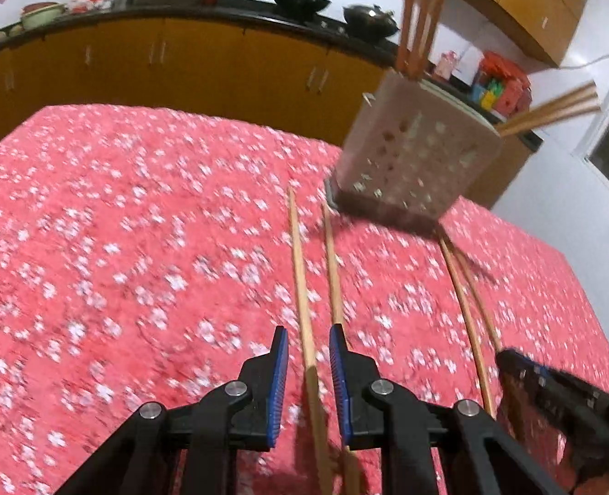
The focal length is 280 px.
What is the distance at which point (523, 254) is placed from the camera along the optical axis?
0.398 m

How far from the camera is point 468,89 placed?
5.228 ft

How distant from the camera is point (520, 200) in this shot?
1.541 metres

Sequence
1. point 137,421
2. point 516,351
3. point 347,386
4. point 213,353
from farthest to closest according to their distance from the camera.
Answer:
point 516,351
point 213,353
point 347,386
point 137,421

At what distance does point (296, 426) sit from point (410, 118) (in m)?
0.228

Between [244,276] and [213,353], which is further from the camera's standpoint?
[244,276]

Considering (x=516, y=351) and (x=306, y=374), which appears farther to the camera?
(x=516, y=351)

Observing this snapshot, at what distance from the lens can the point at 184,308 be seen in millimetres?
154

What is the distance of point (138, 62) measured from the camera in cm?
92.6

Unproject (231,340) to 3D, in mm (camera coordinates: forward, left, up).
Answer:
(151, 42, -52)

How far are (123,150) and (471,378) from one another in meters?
0.386

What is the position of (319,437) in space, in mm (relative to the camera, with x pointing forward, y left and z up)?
(126, -8, -101)

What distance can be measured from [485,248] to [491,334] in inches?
6.39

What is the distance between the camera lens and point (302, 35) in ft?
3.198

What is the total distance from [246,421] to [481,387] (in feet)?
0.677

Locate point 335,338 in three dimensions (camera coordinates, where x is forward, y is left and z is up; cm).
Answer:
(10.8, -1.3, -3.6)

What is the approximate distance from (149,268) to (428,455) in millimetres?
177

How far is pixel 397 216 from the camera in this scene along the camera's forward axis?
0.914 ft

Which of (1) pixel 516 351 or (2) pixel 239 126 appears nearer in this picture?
(1) pixel 516 351

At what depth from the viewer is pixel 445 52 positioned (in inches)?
56.57

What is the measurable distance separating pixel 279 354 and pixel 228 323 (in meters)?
0.072

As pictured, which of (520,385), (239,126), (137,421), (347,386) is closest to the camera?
(137,421)

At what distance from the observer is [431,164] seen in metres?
0.231
